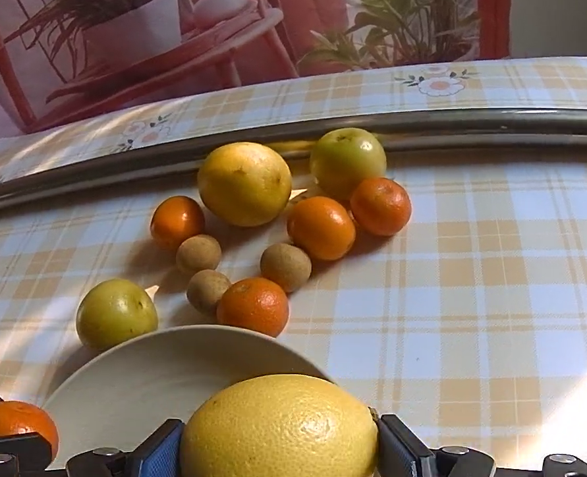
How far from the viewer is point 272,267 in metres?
0.27

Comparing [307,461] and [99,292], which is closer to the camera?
[307,461]

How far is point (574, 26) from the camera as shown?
44.74 inches

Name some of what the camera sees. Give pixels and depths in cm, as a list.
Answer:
- large yellow citrus fruit (279,460): 10.7 cm

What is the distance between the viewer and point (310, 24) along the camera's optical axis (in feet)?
2.51

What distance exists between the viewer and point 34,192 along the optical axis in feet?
1.37

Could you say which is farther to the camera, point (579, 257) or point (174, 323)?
point (174, 323)

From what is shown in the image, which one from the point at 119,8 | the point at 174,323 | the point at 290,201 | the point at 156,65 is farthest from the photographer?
the point at 156,65

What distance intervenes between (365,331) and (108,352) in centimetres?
13.6

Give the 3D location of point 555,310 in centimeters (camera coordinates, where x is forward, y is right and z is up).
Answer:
(22.7, 13.6, -3.3)

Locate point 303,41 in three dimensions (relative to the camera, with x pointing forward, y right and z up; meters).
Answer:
(0.777, 0.018, 0.331)

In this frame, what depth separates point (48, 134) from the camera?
0.56m

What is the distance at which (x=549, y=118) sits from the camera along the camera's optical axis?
29.3 cm

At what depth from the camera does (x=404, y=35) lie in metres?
0.83

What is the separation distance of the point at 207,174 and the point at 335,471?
0.736ft

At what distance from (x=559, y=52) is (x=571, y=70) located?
1061mm

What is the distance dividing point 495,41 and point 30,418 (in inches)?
40.74

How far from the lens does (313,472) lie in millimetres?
107
